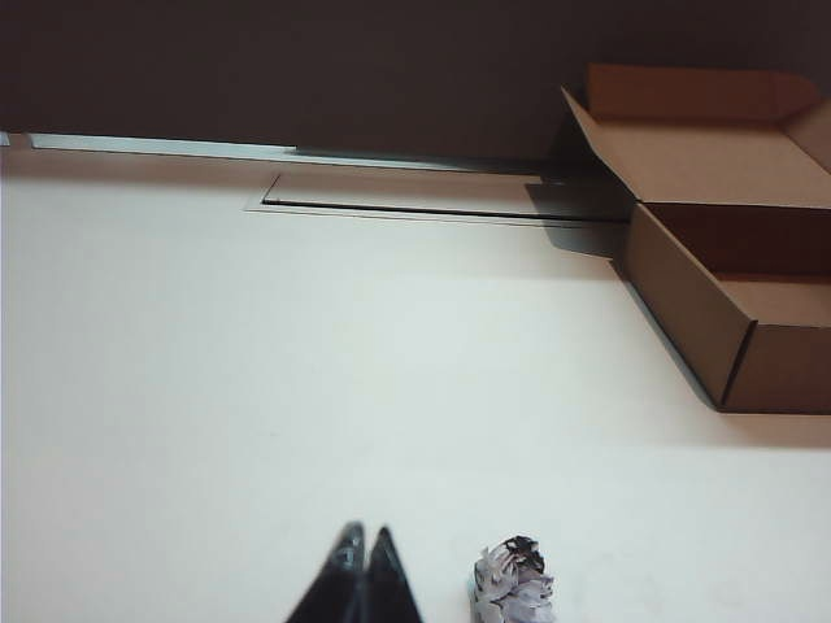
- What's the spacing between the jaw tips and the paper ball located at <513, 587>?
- 159 mm
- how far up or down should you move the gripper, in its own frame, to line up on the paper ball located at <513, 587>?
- down by 127 mm
